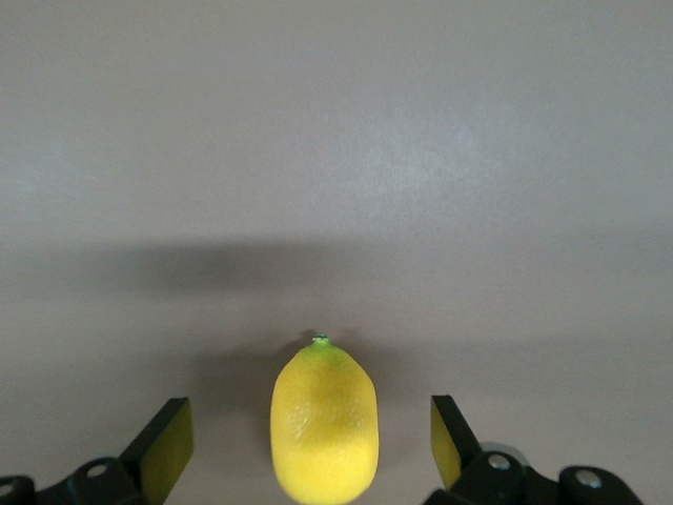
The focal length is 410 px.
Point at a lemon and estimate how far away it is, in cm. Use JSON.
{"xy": [323, 402], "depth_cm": 20.3}
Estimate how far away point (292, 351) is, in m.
0.253
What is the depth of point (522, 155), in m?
0.241
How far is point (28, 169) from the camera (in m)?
0.240
